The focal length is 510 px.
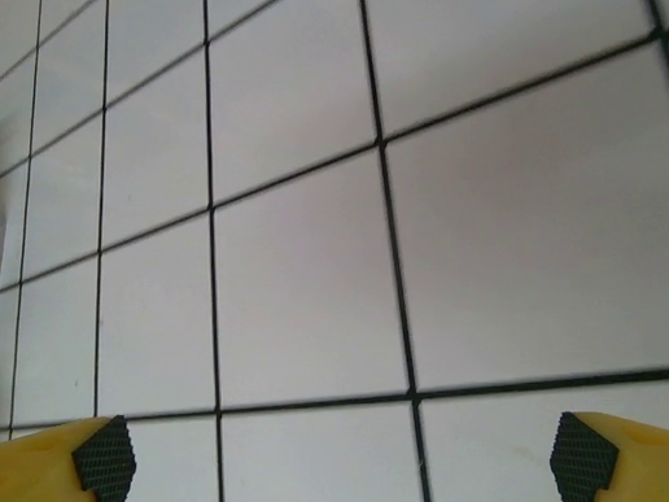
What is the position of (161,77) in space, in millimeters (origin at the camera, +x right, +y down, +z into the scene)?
(-105, -105, 309)

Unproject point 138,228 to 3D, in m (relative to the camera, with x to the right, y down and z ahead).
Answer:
(-0.114, -0.013, 0.295)

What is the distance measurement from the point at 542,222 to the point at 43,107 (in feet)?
1.267

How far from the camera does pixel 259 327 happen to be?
0.753 feet

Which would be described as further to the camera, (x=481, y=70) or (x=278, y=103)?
(x=278, y=103)

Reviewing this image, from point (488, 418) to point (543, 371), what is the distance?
0.079 ft

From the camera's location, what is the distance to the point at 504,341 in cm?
16.8

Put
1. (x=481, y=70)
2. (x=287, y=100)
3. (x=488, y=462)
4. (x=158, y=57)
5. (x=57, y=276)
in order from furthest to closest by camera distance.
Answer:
(x=57, y=276) → (x=158, y=57) → (x=287, y=100) → (x=481, y=70) → (x=488, y=462)

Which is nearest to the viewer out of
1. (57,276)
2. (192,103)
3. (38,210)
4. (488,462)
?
(488,462)

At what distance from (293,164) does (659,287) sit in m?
0.152

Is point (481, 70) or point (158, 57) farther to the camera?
point (158, 57)

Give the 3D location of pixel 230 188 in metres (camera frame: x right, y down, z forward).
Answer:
(-0.052, -0.031, 0.257)

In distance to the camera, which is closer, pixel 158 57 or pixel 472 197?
pixel 472 197

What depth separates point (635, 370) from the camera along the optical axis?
0.481 ft

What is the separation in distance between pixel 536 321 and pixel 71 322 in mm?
278

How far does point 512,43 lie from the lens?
185 mm

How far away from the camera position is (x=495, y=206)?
0.178 metres

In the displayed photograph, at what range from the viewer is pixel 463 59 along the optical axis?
0.195m

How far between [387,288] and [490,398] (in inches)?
2.15

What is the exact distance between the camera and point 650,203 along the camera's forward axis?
15.2 centimetres

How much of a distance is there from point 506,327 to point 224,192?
153 mm

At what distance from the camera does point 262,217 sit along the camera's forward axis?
24.1 centimetres

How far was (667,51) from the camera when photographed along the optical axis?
0.513ft
